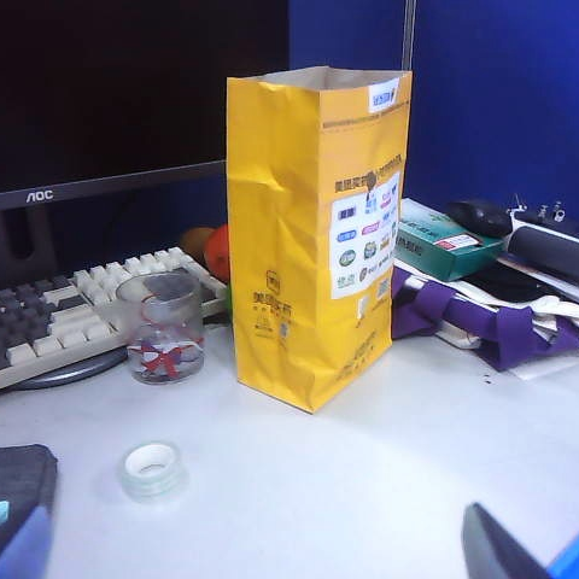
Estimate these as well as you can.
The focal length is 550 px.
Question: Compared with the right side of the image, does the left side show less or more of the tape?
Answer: more

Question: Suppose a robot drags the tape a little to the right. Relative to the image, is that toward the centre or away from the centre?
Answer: toward the centre

